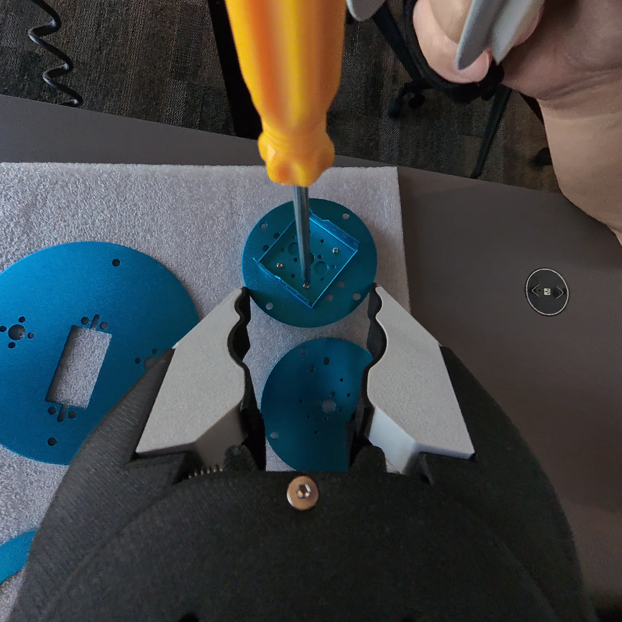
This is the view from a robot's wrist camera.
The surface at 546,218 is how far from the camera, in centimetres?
19.3

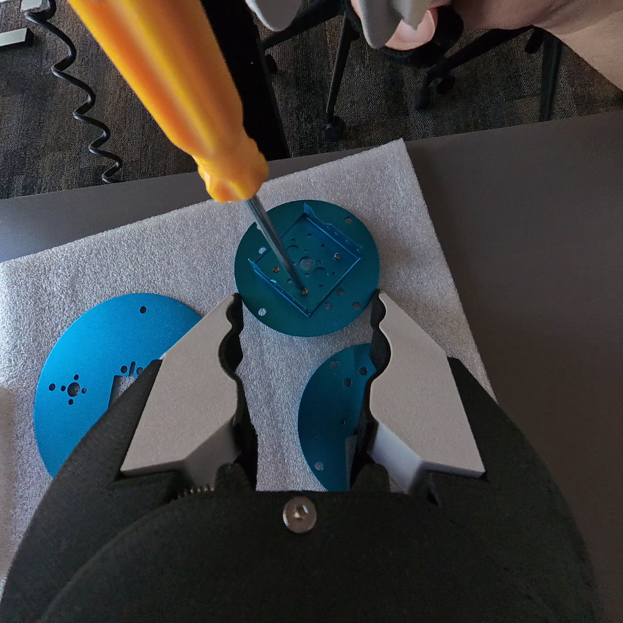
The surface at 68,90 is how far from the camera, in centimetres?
120.7

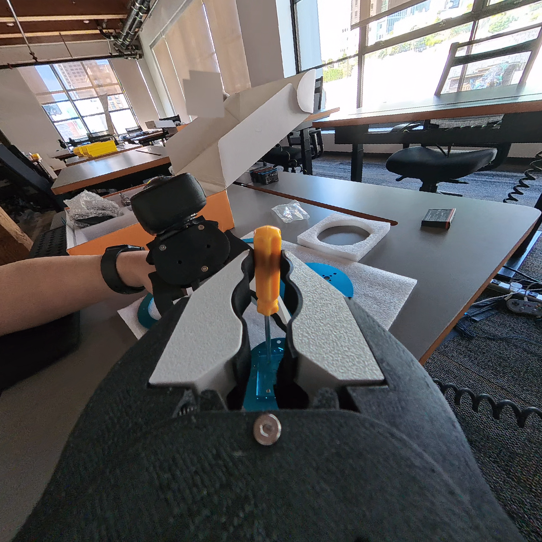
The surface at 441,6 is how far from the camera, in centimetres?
226.6

